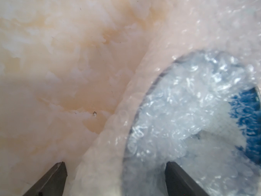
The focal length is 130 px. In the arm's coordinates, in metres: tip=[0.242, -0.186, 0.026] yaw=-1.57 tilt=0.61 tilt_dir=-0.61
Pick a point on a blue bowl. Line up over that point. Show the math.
Blue bowl: at (251, 117)
Where the gripper would land: (106, 163)
Error right in the picture ≈ 0.092 m
Error up in the picture ≈ 0.037 m
Picture right, in the arm's axes = (cos(yaw), sin(yaw)) = (cos(-1.57), sin(-1.57)) = (0.001, -1.000)
Picture up, in the arm's axes = (-sin(yaw), cos(yaw)) = (1.000, 0.001)
Move = error right × picture right + error up × picture up = 0.092 × (0.001, -1.000) + 0.037 × (1.000, 0.001) = (0.037, -0.092) m
Target = tip + move = (0.242, -0.186) + (0.037, -0.092) = (0.279, -0.278) m
Distance to move = √(0.037² + (-0.092)²) = 0.099 m
Lined up already (within 0.02 m)? 0.099 ≥ 0.02, so no
